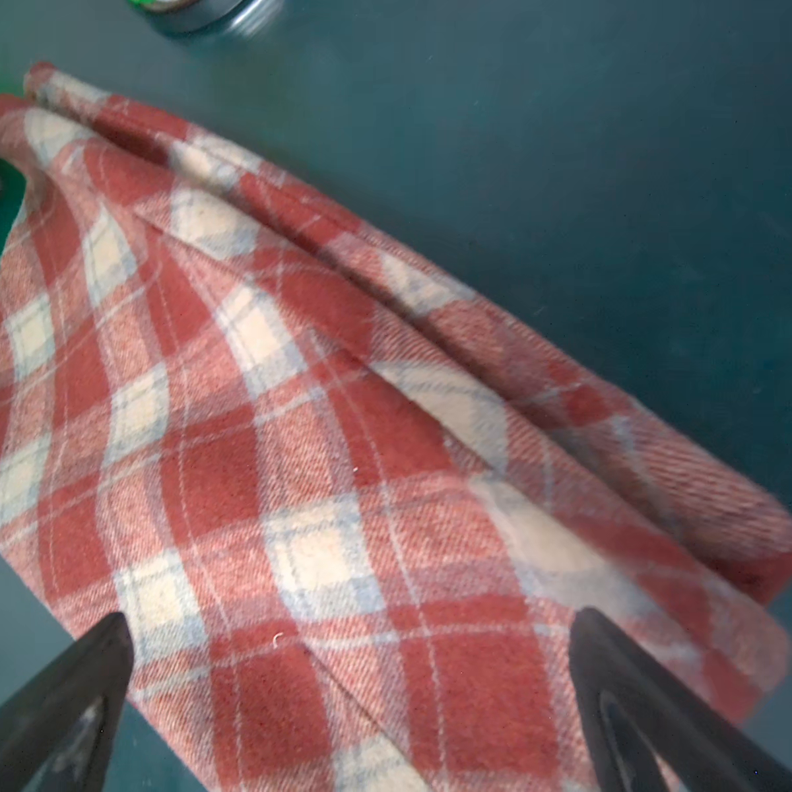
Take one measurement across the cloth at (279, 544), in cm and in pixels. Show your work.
True size ≈ 20.9 cm
Opposite edges: (156, 730), (456, 281)
Size in the image = √((456 - 156)² + (730 - 281)²) = 540 px
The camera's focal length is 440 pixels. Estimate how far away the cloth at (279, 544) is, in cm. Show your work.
Depth = focal length · true size / size in the image = 440 · 20.9 / 540 = 17.0 cm
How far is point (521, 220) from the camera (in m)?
0.169
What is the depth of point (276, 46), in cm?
23.0
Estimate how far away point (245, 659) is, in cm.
18.1
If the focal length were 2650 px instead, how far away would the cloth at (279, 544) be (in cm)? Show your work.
Depth = focal length · true size / size in the image = 2650 · 20.9 / 540 = 102.6 cm
